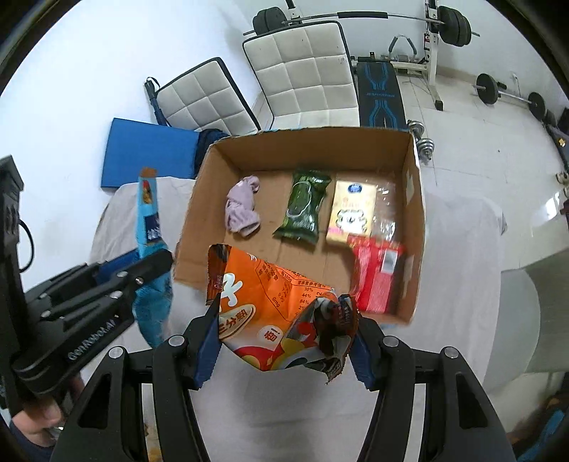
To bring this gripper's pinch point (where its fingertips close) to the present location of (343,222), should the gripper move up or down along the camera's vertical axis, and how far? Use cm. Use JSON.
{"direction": "up", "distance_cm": 6.2}

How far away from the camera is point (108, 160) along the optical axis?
59.6cm

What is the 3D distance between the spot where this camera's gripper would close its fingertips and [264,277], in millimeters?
38

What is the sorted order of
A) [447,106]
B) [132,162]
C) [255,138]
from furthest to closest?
[447,106] > [132,162] > [255,138]

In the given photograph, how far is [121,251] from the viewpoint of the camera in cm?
53.3

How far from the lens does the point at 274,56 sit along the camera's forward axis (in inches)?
24.80

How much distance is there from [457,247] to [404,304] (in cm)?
15.5

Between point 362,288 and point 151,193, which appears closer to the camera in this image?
point 151,193

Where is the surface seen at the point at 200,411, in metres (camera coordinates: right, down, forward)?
(-0.168, 0.346, 0.322)

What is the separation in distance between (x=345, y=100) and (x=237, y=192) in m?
0.72

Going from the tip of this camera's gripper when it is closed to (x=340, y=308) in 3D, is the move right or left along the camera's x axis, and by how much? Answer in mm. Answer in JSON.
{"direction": "right", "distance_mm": 24}

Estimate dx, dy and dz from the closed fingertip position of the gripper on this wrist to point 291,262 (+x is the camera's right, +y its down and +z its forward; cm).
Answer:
(1.1, 0.0, 23.0)

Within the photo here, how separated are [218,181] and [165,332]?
11.43 inches

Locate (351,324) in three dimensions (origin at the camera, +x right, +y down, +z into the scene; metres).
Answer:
(0.029, 0.036, 0.085)

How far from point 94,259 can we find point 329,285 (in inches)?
30.79

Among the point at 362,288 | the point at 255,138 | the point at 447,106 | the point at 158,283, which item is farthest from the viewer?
the point at 447,106

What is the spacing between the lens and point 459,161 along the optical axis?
94.6 cm

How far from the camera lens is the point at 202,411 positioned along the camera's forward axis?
0.32 meters

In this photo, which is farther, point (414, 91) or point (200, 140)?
point (414, 91)

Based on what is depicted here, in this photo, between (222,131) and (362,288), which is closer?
(362,288)

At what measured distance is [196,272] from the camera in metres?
0.35

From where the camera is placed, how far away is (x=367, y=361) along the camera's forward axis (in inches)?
2.65

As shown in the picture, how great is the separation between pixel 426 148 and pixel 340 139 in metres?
1.05

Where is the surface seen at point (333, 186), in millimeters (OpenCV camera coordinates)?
(87, -95, 369)

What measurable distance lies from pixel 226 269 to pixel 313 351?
0.06 meters

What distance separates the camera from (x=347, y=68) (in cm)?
61.6

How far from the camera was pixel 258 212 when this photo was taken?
0.40 meters
